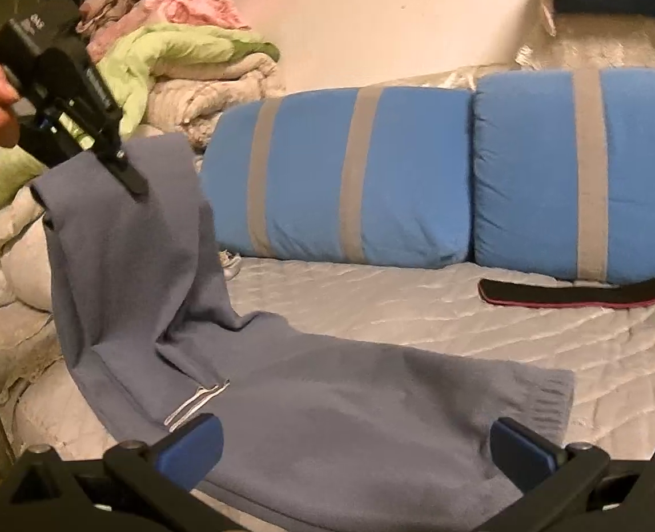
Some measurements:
- What's the distance to the spot at [264, 210] from the camera position? Roughly is fine.
- Approx. 85 cm
- Can you tell how far the spot at [108, 111] is from the camera? Roughly is fine.
- Approx. 29 cm
- Can you tell how far the spot at [177, 520] is from the camera? Roughly is fine.
- Approx. 6 cm
- Report the depth value at the spot at [275, 1]. Roughly is fine.
- Approx. 120 cm
